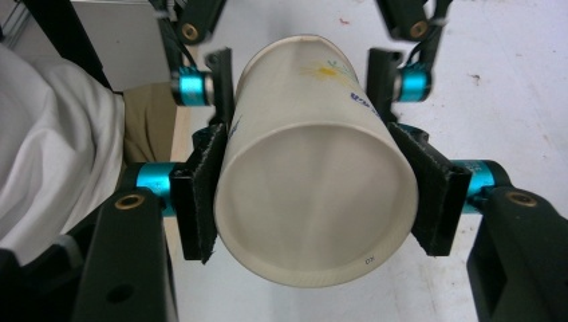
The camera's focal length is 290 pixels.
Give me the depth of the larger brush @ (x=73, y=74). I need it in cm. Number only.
Not found
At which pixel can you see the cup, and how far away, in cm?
(x=315, y=201), 7.8 cm
